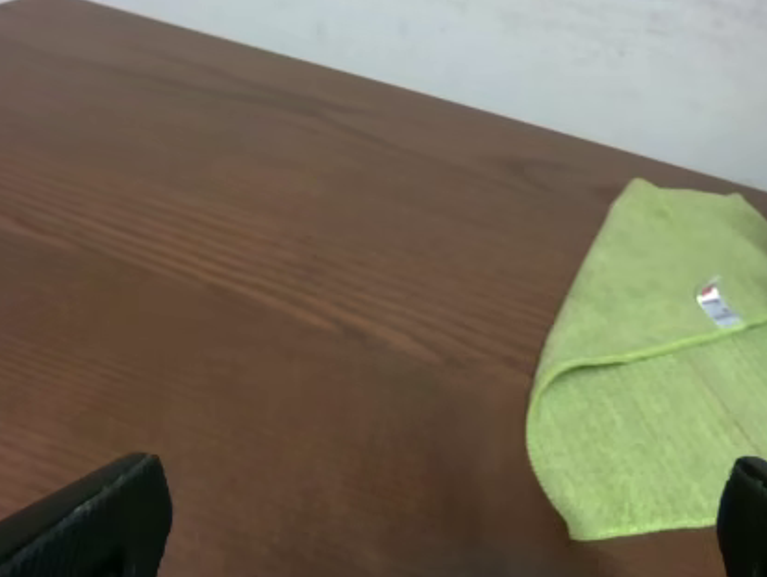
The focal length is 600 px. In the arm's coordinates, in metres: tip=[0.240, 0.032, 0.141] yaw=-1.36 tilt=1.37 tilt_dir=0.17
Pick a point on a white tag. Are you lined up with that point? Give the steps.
White tag: at (721, 312)
Where the gripper would land if lowered vertically: below the picture
Offset right in the picture ~ 0.230 m
Offset up in the picture ~ 0.257 m
Picture right, in the arm's axes = (cos(yaw), sin(yaw)) = (cos(-1.36), sin(-1.36)) = (0.209, -0.978)
Picture up, in the arm's axes = (-sin(yaw), cos(yaw)) = (0.978, 0.209)
Move = offset right * picture right + offset up * picture up = 0.230 * (0.209, -0.978) + 0.257 * (0.978, 0.209) = (0.299, -0.171) m
New position = tip + move = (0.240, 0.032) + (0.299, -0.171) = (0.539, -0.139) m
Length of the move = sqrt(0.299**2 + (-0.171)**2) = 0.344 m
Lined up (within 0.02 m)? 0.344 >= 0.02, so no
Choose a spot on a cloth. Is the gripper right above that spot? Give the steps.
Cloth: at (671, 394)
Where the gripper would land if lowered vertically: below the picture
Offset right in the picture ~ 0.167 m
Offset up in the picture ~ 0.174 m
Picture right, in the arm's axes = (cos(yaw), sin(yaw)) = (cos(-1.36), sin(-1.36)) = (0.209, -0.978)
Picture up, in the arm's axes = (-sin(yaw), cos(yaw)) = (0.978, 0.209)
Move = offset right * picture right + offset up * picture up = 0.167 * (0.209, -0.978) + 0.174 * (0.978, 0.209) = (0.205, -0.127) m
New position = tip + move = (0.240, 0.032) + (0.205, -0.127) = (0.445, -0.095) m
Length of the move = sqrt(0.205**2 + (-0.127)**2) = 0.241 m
Lined up (within 0.02 m)? 0.241 >= 0.02, so no
